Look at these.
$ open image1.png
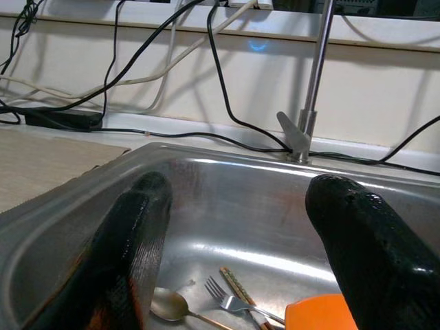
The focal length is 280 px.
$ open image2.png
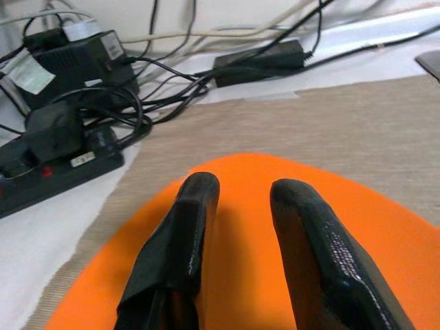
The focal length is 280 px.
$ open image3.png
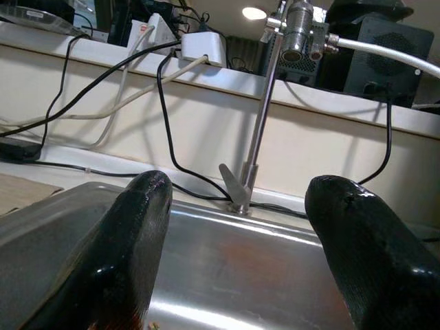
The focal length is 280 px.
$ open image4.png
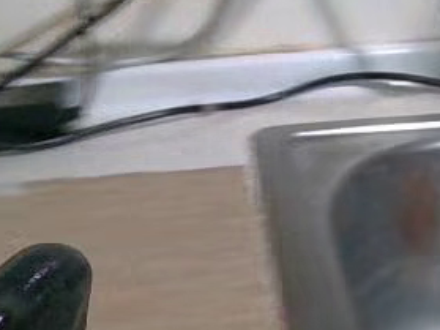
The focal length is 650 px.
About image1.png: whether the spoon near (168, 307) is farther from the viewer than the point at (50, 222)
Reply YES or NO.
YES
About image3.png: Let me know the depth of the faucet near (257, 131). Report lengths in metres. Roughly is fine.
That's 0.45m.
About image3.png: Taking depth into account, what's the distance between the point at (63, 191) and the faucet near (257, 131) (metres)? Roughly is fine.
Around 0.31m, point to point.
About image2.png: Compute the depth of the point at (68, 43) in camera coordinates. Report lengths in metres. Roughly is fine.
Maybe 0.40m.
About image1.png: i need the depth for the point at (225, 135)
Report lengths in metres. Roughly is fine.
It's about 0.54m away.
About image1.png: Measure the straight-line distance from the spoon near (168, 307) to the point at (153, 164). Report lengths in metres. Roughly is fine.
0.19m
